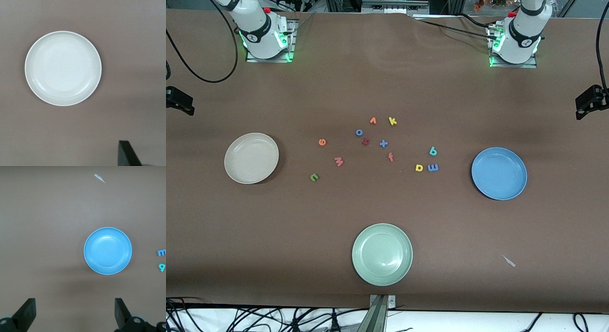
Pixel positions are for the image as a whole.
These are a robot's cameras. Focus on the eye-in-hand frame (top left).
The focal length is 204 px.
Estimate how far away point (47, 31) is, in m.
0.53
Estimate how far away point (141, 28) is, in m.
0.53
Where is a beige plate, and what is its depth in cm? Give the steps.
Location: (63, 68)
Edge pixels: (24, 68), (101, 68)
Size in the image = 101 - 24 = 77 px
Physical size ≈ 20.0 cm
Depth = focal length × physical size / size in the image = 204 × 20.0 / 77 = 53.0 cm
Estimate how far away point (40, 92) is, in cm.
54.9
